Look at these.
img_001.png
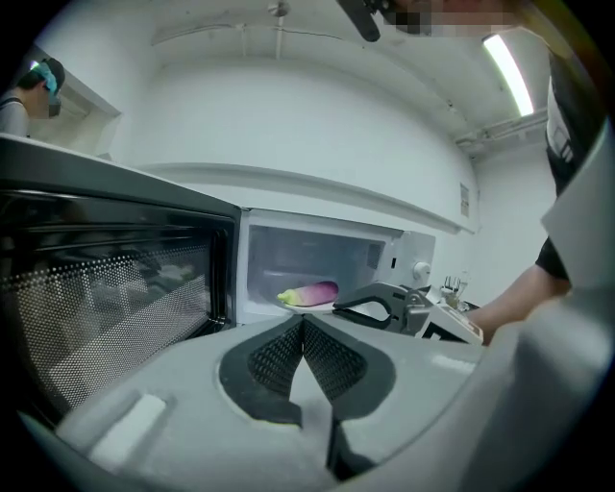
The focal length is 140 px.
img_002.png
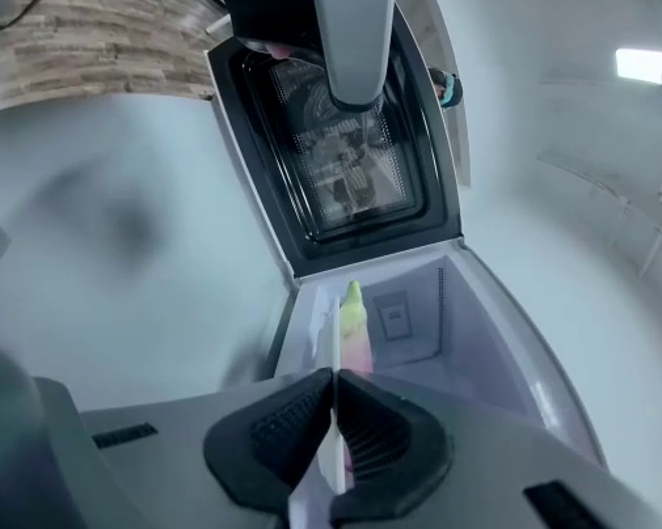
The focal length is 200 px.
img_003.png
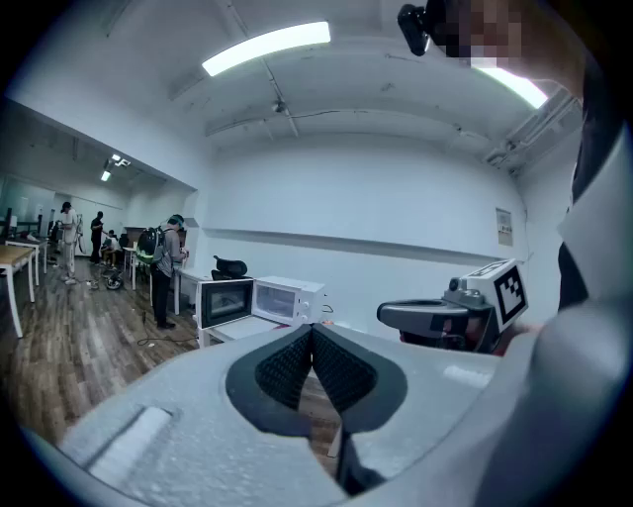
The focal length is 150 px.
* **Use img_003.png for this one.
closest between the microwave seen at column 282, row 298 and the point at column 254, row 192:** the microwave seen at column 282, row 298
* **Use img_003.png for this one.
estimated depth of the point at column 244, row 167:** 2.310 metres
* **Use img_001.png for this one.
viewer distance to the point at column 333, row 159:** 1.266 metres
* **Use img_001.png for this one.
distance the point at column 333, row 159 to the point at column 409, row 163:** 1.032 metres
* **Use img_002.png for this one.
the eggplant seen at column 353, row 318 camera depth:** 0.158 metres
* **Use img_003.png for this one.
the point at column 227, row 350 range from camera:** 0.061 metres
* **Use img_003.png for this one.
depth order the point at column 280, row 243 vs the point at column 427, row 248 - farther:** the point at column 280, row 243
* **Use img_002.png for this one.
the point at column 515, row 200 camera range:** 1.884 metres
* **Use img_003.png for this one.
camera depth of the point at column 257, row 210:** 2.156 metres
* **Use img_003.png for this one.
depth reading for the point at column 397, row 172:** 1.751 metres
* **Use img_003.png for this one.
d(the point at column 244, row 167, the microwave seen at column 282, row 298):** 2.406 metres
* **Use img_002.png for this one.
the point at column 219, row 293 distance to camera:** 0.170 metres
